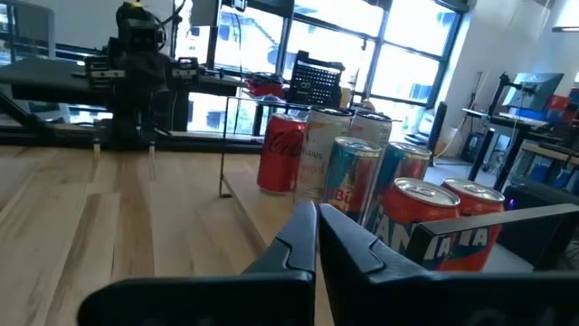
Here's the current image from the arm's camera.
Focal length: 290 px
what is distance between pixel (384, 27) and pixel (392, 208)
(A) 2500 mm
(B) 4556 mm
(B)
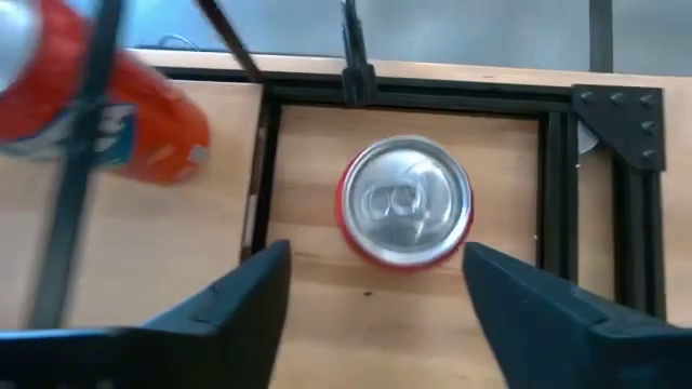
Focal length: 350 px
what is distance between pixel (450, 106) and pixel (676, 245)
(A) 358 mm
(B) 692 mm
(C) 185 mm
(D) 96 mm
(C)
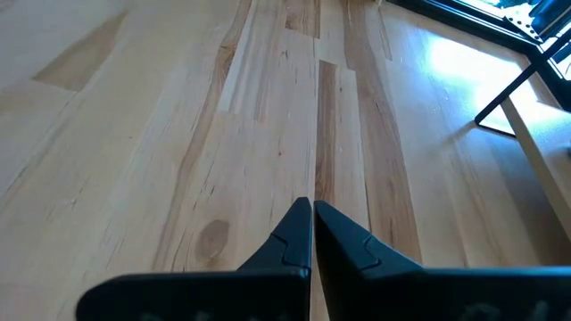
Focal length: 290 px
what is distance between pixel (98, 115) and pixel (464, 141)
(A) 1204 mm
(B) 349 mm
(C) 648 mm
(B)
